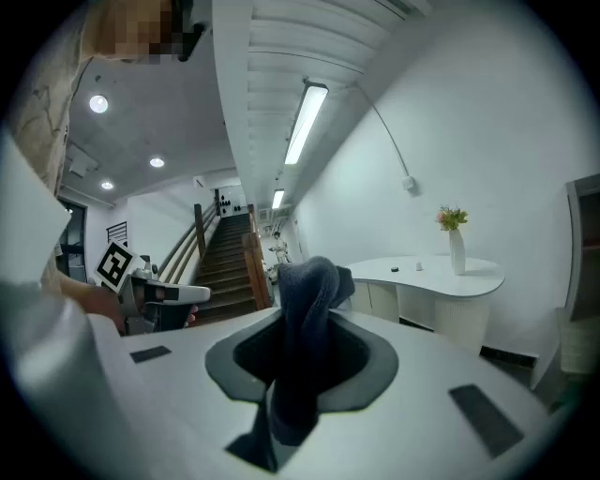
- estimated depth of the point at (410, 149): 0.85 meters
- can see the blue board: no
- wooden staircase visible: yes
- the point at (267, 246) camera range: 4.72 meters
